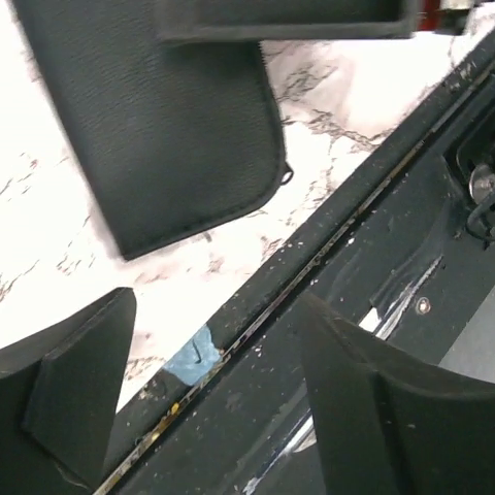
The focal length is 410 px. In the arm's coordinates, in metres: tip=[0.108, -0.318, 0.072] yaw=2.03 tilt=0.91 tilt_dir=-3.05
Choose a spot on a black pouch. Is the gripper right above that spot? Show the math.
Black pouch: pixel (172, 128)
Where the gripper would land: (167, 284)
Offset right in the picture ≈ -0.004 m
Offset up in the picture ≈ 0.071 m
Picture right, in the arm's axes = (cos(yaw), sin(yaw)) = (cos(2.03), sin(2.03)) = (-0.443, 0.896)
Picture up, in the arm's axes = (-sin(yaw), cos(yaw)) = (-0.896, -0.443)
Move = offset right × picture right + offset up × picture up = -0.004 × (-0.443, 0.896) + 0.071 × (-0.896, -0.443) = (-0.062, -0.035) m
Target = tip + move = (0.108, -0.318) + (-0.062, -0.035) = (0.046, -0.353) m
Distance to move = √((-0.062)² + (-0.035)²) = 0.071 m
Lined up (within 0.02 m)? 0.071 ≥ 0.02, so no
